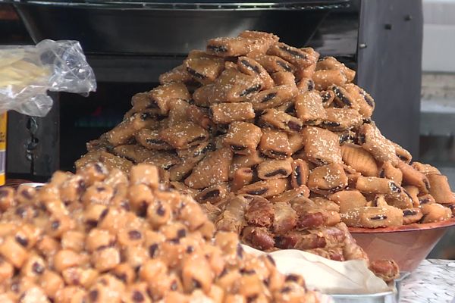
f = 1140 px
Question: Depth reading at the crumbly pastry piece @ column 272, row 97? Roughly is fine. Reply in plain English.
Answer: The estimated depth of the crumbly pastry piece @ column 272, row 97 from the camera is 1174 millimetres.

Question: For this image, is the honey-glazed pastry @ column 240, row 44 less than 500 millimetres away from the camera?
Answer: No.

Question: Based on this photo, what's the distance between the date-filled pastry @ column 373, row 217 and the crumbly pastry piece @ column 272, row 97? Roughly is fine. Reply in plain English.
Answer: Measured in 3D, the distance from the date-filled pastry @ column 373, row 217 to the crumbly pastry piece @ column 272, row 97 is 165 millimetres.

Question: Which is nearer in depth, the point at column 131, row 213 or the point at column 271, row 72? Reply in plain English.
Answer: Between the point at column 131, row 213 and the point at column 271, row 72, the one closer to the camera is the point at column 131, row 213.

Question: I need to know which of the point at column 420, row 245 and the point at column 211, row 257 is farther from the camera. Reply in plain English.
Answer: Of the point at column 420, row 245 and the point at column 211, row 257, the one with the larger depth is the point at column 420, row 245.

